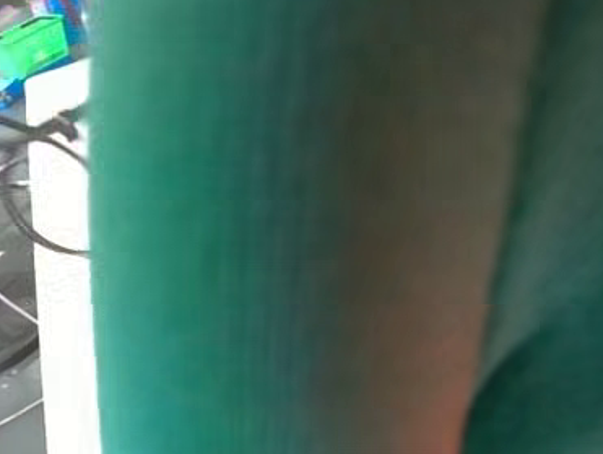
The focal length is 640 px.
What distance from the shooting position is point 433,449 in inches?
2.28

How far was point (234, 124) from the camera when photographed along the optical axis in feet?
0.156

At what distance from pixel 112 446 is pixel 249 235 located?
0.025 metres

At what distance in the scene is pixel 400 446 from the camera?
56 millimetres

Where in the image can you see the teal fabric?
(334, 215)

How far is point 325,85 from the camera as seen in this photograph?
4.7cm

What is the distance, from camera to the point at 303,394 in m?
0.052

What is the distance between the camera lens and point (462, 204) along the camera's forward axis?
53 mm

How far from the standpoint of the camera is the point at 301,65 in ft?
0.154

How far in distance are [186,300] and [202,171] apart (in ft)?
0.034

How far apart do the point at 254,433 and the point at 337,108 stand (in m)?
0.027

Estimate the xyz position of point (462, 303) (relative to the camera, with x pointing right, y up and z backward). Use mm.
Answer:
(13, -7, -56)

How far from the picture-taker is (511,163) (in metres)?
0.054

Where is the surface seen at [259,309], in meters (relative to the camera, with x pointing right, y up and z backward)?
(-0.003, -0.007, -0.050)
